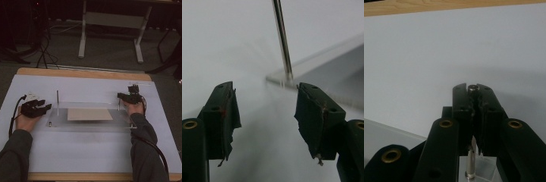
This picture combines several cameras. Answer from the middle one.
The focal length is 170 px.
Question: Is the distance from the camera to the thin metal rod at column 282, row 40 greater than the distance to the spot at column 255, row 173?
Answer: Yes.

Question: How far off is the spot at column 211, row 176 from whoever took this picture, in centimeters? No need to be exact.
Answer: The spot at column 211, row 176 sits about 10 centimeters away.

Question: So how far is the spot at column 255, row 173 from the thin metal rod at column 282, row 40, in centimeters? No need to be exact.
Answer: I'd say 10 centimeters.

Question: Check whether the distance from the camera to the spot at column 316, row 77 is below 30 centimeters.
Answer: Yes.

